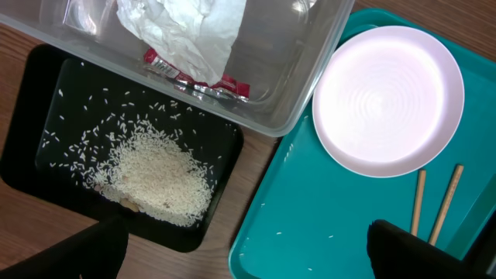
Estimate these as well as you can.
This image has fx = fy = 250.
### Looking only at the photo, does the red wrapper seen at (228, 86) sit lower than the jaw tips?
no

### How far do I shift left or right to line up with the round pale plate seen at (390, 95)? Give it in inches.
right 7.2

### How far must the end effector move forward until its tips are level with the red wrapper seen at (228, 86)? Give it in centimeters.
21.5

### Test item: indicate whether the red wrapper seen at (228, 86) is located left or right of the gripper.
left

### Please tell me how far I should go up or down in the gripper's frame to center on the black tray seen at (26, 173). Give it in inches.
down 4.7

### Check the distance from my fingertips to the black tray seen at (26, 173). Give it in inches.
15.3

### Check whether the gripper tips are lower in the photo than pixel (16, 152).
yes

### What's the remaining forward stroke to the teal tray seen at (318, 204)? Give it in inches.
8.2

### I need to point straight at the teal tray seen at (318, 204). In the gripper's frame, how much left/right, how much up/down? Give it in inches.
right 3.9, down 6.5

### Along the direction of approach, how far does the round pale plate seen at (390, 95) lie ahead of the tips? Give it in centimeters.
24.7

